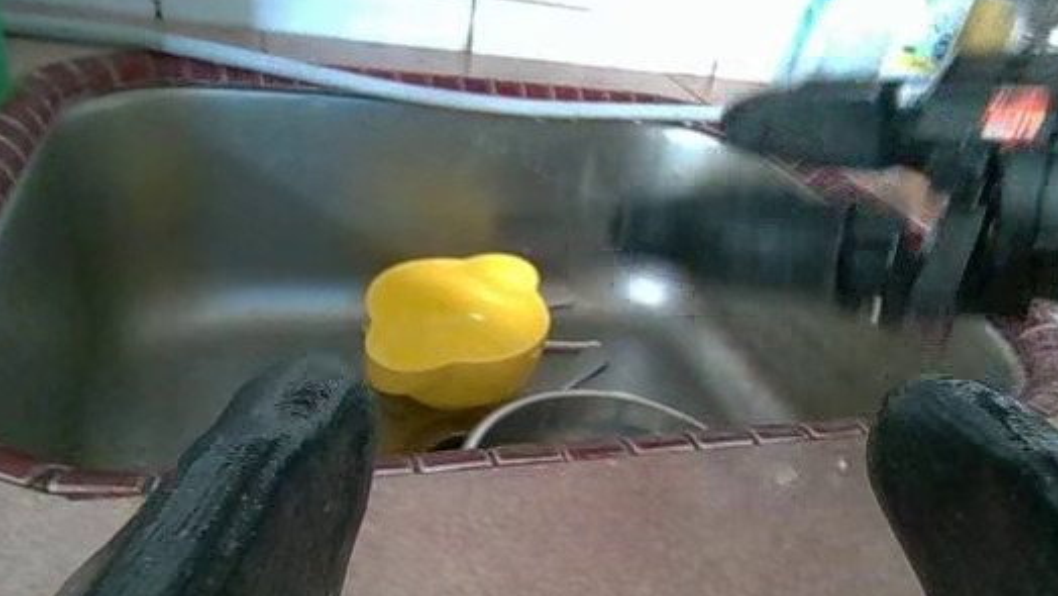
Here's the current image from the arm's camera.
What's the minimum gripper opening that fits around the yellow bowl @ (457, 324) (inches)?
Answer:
4.2in.
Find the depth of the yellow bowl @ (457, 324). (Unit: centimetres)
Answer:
47.1cm.
